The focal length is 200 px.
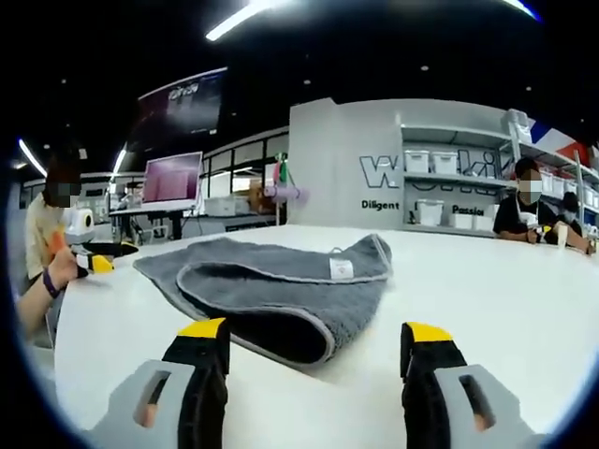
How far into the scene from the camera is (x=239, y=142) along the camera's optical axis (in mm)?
4207

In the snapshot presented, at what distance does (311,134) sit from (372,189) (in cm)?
125.0

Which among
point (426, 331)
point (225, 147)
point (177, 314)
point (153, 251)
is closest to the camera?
point (426, 331)

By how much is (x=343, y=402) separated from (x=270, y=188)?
8.112ft

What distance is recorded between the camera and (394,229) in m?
2.60

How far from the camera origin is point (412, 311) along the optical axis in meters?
0.20

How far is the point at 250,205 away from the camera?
9.661 ft

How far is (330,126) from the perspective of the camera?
2.64 m

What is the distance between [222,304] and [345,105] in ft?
10.76

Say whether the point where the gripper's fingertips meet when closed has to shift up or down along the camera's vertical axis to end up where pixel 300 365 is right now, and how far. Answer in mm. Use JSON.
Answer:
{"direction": "down", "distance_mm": 41}

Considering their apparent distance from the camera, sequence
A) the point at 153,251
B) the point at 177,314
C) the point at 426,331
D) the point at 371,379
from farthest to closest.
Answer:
1. the point at 153,251
2. the point at 177,314
3. the point at 371,379
4. the point at 426,331

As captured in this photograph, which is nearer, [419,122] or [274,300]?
[274,300]

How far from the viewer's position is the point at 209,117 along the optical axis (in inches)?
25.16

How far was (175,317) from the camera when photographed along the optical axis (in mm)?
168

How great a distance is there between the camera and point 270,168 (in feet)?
12.81

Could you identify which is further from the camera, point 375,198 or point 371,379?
point 375,198

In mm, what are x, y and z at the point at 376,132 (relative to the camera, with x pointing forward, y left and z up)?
(2507, -950, 1493)

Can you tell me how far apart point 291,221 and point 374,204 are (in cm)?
126.3

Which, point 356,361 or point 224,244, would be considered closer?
point 356,361

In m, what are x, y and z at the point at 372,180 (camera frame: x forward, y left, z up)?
(2.631, -0.867, 0.771)

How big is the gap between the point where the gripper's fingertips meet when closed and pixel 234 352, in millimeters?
86

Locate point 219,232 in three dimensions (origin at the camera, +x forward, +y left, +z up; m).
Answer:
(2.213, 1.104, 0.029)

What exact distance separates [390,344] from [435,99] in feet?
10.93

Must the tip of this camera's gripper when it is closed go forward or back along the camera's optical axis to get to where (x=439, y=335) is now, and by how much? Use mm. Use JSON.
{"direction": "back", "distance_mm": 49}

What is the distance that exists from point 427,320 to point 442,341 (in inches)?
4.97

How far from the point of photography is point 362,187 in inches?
106.52

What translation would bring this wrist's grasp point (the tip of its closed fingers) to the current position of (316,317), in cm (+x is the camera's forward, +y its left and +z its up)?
(0.1, 0.8, -0.2)
